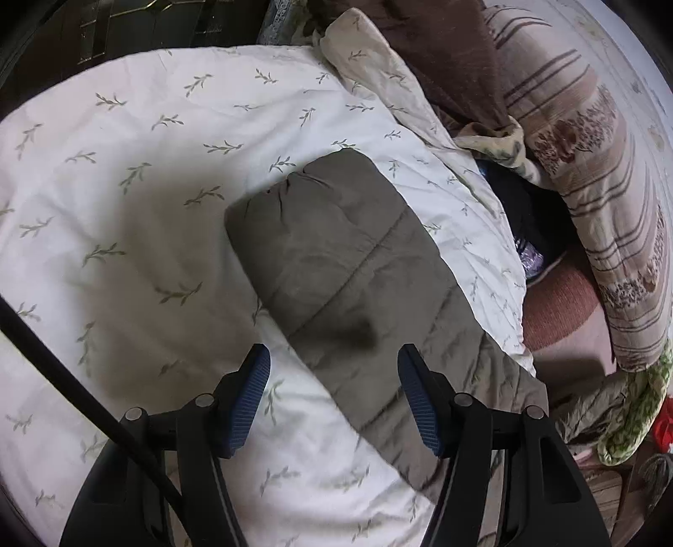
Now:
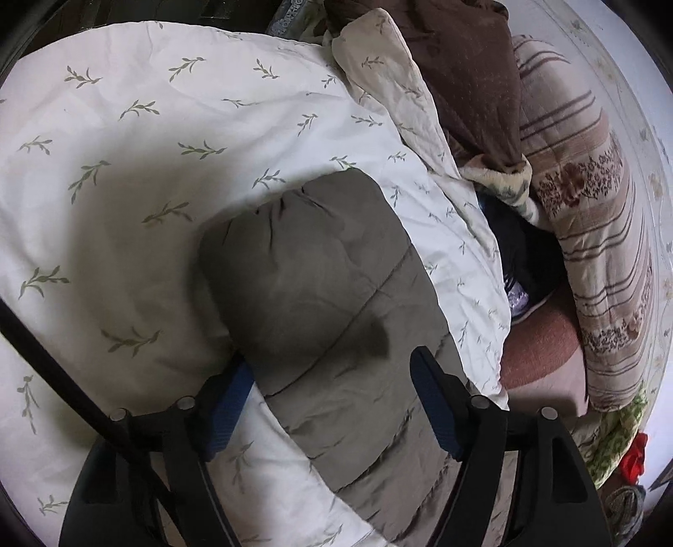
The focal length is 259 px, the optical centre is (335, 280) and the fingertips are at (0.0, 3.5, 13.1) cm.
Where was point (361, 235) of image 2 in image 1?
[357, 201]
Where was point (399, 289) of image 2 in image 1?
[397, 243]
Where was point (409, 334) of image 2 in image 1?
[411, 283]
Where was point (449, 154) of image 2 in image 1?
[440, 127]
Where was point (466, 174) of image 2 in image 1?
[459, 143]
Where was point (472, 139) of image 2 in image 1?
[460, 110]
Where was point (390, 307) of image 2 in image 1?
[390, 258]
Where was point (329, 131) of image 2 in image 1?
[328, 120]
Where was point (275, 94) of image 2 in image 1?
[276, 95]
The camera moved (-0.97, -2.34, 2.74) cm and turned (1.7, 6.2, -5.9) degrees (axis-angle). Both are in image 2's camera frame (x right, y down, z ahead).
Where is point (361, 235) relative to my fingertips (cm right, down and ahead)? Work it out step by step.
Match in image 1: (357, 201)
Lens distortion: too large to triangulate
Estimated depth ≈ 13.7 cm
Right of the camera = (x - centre x) · depth / focal length = (361 - 335) · 13.7 / 259 = 1.4 cm
Down from the camera = (y - centre y) · depth / focal length = (235 - 280) · 13.7 / 259 = -2.4 cm
From the fingertips = (right, down, depth) - fingertips = (1.4, -2.4, 13.7) - (0.0, 3.5, 13.1) = (1.4, -5.9, 0.6) cm
If I closed now, would that point be between the fingertips? no
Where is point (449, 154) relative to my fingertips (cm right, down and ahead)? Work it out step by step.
Match in image 1: (440, 127)
Lens distortion: too large to triangulate
Estimated depth ≈ 24.0 cm
Right of the camera ≈ 12.5 cm
Down from the camera ≈ -13.9 cm
From the fingertips = (right, down, depth) - fingertips = (12.5, -13.9, 24.0) - (0.0, 3.5, 13.1) = (12.5, -17.4, 10.9) cm
If I closed now, would that point be between the fingertips? no
